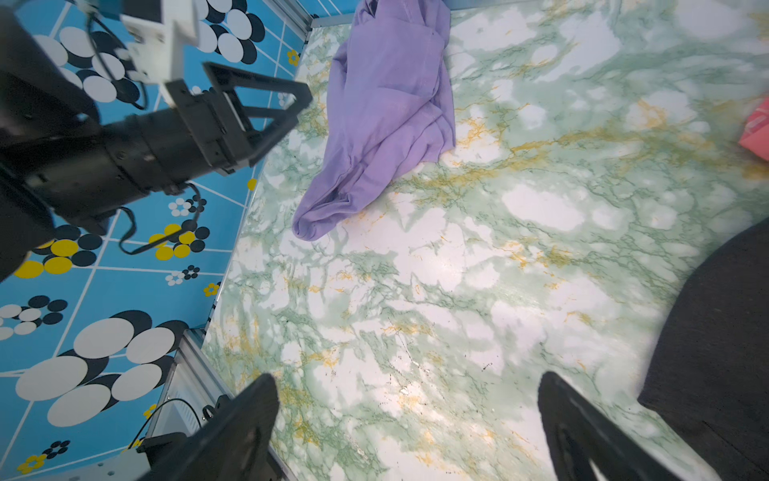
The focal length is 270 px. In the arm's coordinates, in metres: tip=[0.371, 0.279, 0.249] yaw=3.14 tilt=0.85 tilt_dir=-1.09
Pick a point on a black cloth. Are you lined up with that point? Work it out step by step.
Black cloth: pixel (706, 386)
Going straight down, the gripper lands at: (502, 333)
Offset right in the picture ≈ 0.150 m
Offset up in the picture ≈ -0.033 m
Picture right, in the arm's axes = (cos(yaw), sin(yaw)) = (cos(3.14), sin(3.14)) = (-1.000, 0.002)
Picture up, in the arm's axes = (-sin(yaw), cos(yaw)) = (-0.002, -1.000)
Move = offset right × picture right + offset up × picture up = 0.150 × (-1.000, 0.002) + (-0.033) × (-0.002, -1.000) = (-0.150, 0.033) m
New position = tip + move = (0.371, 0.279) + (-0.150, 0.033) = (0.221, 0.312) m
Length of the move = √((-0.150)² + 0.033²) = 0.154 m
Lined up (within 0.02 m)? 0.154 ≥ 0.02, so no
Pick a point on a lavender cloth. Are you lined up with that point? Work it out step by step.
Lavender cloth: pixel (391, 101)
Going straight down, the gripper lands at: (502, 333)
Offset right in the picture ≈ -0.109 m
Offset up in the picture ≈ 0.283 m
Picture right, in the arm's axes = (cos(yaw), sin(yaw)) = (cos(3.14), sin(3.14)) = (-1.000, 0.002)
Picture up, in the arm's axes = (-sin(yaw), cos(yaw)) = (-0.002, -1.000)
Move = offset right × picture right + offset up × picture up = -0.109 × (-1.000, 0.002) + 0.283 × (-0.002, -1.000) = (0.108, -0.283) m
New position = tip + move = (0.371, 0.279) + (0.108, -0.283) = (0.479, -0.004) m
Length of the move = √(0.108² + (-0.283)²) = 0.303 m
Lined up (within 0.02 m)? 0.303 ≥ 0.02, so no
